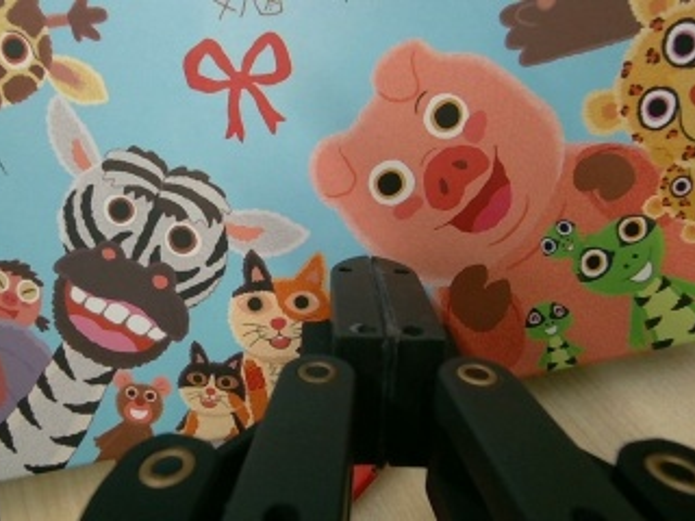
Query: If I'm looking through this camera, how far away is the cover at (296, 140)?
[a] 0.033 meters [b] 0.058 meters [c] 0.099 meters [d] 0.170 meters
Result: [c] 0.099 meters
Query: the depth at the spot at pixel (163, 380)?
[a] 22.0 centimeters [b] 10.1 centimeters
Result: [b] 10.1 centimeters
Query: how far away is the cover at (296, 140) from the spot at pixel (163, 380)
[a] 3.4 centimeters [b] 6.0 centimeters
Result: [b] 6.0 centimeters
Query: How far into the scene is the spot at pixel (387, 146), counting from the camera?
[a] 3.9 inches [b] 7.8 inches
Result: [a] 3.9 inches
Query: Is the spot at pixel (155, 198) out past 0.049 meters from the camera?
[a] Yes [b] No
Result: [a] Yes
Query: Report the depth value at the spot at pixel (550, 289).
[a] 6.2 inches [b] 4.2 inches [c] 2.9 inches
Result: [b] 4.2 inches
